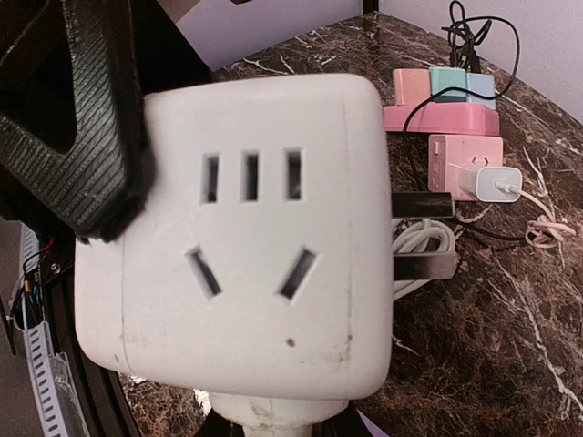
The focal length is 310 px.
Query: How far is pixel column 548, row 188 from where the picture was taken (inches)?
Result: The camera is 10.9in from pixel column 548, row 188.
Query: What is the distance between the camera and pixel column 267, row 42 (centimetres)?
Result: The camera is 54.1cm from pixel column 267, row 42.
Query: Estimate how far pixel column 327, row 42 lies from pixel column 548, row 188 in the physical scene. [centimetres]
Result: They're about 44.6cm apart.
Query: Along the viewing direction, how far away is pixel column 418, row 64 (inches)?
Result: Its depth is about 17.3in.
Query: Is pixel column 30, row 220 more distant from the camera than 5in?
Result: Yes
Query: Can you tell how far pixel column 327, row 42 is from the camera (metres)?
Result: Roughly 0.518m from the viewpoint.
